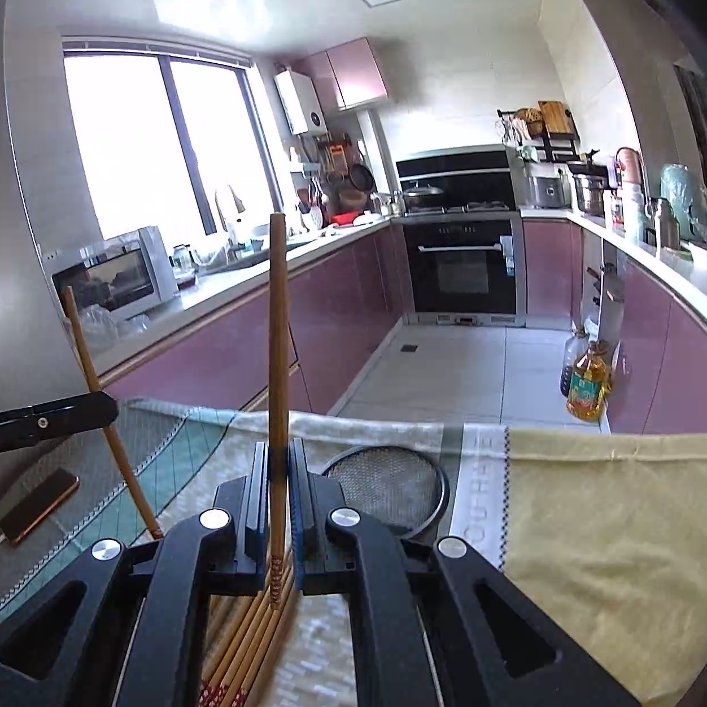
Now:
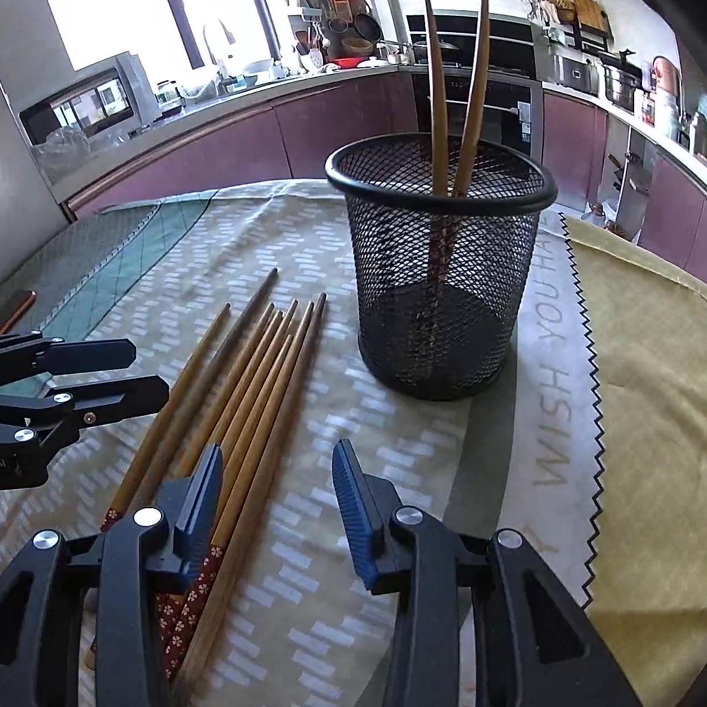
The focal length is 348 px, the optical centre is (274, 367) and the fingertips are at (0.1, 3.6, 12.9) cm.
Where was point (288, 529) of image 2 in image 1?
[285, 681]
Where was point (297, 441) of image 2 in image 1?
[291, 640]
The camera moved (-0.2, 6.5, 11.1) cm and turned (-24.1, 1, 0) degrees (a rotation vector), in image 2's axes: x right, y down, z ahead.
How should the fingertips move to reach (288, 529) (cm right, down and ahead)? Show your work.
In image 1: (285, 681)
Lens distortion: too large to triangulate
Estimated depth ≈ 12.7 cm
Right of the camera ≈ 0.5 cm
Down from the camera ≈ 6.4 cm
From the fingertips = (right, down, depth) - fingertips = (0.5, 6.4, 12.7) - (0.1, 3.6, 12.9) = (0.4, 2.8, -0.2) cm
Between the fingers? no
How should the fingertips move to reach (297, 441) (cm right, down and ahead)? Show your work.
In image 1: (291, 640)
Lens distortion: too large to triangulate
Estimated depth ≈ 15.2 cm
Right of the camera = (x - centre x) × depth / focal length = (297 - 274) × 15.2 / 348 = 1.0 cm
Down from the camera = (y - centre y) × depth / focal length = (441 - 367) × 15.2 / 348 = 3.2 cm
From the fingertips = (right, down, depth) - fingertips = (1.0, 3.2, 15.2) - (0.1, 3.6, 12.9) = (0.9, -0.4, 2.3) cm
Between the fingers? no
